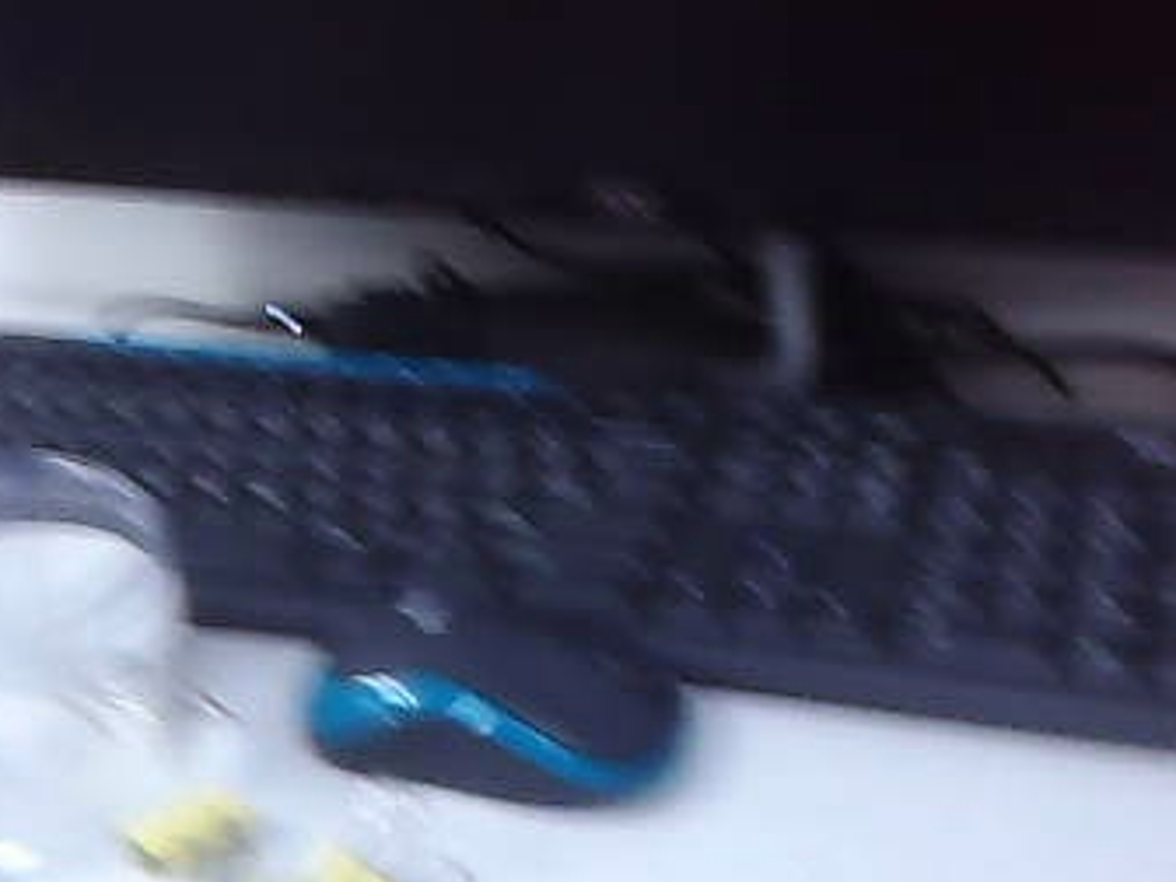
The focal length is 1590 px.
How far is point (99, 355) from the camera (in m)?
0.575
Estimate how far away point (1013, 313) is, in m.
0.573
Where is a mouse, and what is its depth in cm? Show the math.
Location: (442, 691)
Edges: (323, 670), (681, 735)
Apparent span = sqrt((681 - 323)**2 + (735 - 670)**2) = 364 px
True span ~ 8.8 cm
Depth = focal length * true span / apparent span = 1590 * 8.8 / 364 = 38.4 cm
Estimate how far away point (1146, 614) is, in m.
0.401
